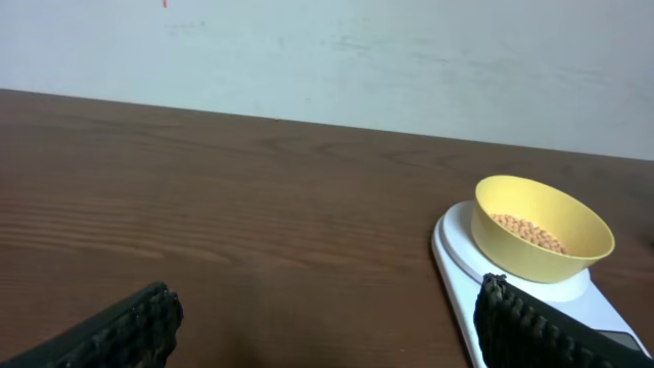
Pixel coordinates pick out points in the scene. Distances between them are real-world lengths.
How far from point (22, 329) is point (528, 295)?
312 millimetres

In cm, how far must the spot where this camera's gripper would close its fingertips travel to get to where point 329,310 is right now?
20.0

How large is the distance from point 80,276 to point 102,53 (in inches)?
16.22

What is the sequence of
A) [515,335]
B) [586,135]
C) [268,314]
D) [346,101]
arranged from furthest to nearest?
[586,135]
[346,101]
[268,314]
[515,335]

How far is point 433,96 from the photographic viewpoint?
0.594 metres

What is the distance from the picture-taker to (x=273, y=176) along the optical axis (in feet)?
1.454

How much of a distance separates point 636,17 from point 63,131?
899mm

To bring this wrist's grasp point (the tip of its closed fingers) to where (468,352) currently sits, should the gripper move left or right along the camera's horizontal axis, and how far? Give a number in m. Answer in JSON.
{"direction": "right", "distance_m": 0.113}

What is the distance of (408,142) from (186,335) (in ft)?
1.543

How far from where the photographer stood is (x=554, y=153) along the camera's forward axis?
657mm

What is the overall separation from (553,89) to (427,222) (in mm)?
410

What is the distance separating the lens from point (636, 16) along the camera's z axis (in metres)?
0.538

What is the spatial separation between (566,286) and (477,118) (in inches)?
15.67

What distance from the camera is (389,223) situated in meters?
0.393

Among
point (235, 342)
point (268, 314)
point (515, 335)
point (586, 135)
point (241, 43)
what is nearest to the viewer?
point (515, 335)

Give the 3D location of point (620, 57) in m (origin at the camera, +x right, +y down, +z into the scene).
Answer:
(0.508, -0.222, 0.574)

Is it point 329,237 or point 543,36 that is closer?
point 329,237

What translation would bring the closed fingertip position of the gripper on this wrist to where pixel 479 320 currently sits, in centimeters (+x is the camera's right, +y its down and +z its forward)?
(4.5, 0.6, 0.1)

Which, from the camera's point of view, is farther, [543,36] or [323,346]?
[543,36]

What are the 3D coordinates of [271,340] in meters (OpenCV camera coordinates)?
(-0.045, 0.118, 0.250)

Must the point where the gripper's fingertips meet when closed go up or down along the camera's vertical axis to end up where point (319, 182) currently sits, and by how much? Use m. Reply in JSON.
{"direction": "up", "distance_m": 0.037}

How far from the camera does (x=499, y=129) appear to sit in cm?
63.8

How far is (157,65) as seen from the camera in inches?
21.23

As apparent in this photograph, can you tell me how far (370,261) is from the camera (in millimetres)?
336

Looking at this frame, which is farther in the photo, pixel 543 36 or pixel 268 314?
pixel 543 36

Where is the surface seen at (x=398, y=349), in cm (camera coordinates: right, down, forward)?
(5.3, 12.9, 26.0)

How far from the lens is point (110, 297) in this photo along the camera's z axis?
260 mm
